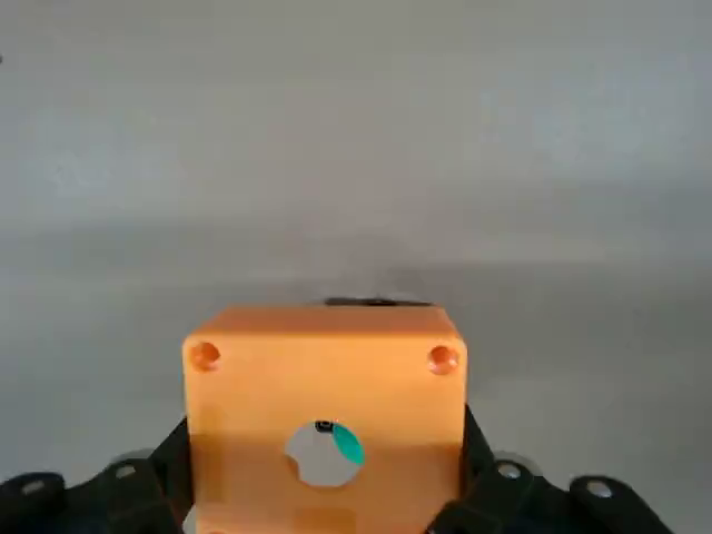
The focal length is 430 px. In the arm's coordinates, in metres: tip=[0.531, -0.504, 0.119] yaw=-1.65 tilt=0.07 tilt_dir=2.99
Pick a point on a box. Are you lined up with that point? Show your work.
Box: at (322, 384)
Spot straight below the gripper: (335, 413)
Error right in the image ~ 0.000 m
Error up in the image ~ 0.028 m
Image right, in the arm's axes = (cos(yaw), sin(yaw)) = (cos(-1.65), sin(-1.65)) = (-0.079, -0.997)
Image up, in the arm's axes = (-sin(yaw), cos(yaw)) = (0.997, -0.079)
Move = error right * image right + error up * image up = 0.000 * (-0.079, -0.997) + 0.028 * (0.997, -0.079) = (0.028, -0.002) m
New position = tip + move = (0.531, -0.504) + (0.028, -0.002) = (0.559, -0.506) m
Distance to move = sqrt(0.028**2 + (-0.002)**2) = 0.028 m
Lined up (within 0.02 m)? 0.028 >= 0.02, so no
